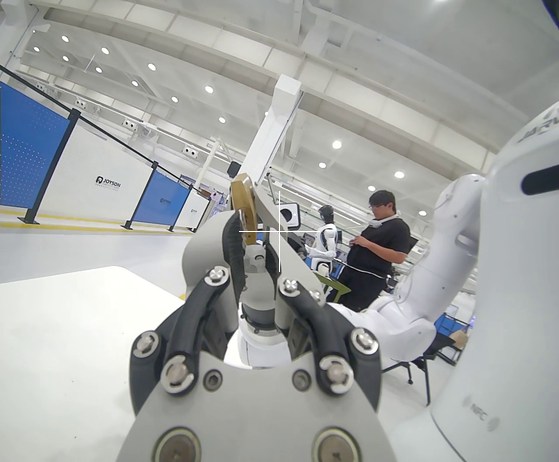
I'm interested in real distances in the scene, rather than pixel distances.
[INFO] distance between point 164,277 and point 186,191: 9.0 feet.
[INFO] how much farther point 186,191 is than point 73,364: 13.9 feet.
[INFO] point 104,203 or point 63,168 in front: Point 63,168.
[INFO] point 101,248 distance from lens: 7.0 feet.
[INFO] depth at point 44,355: 0.9 feet.
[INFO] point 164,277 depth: 7.4 feet.
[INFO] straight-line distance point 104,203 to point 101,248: 2.8 feet.
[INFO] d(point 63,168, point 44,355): 8.2 feet.
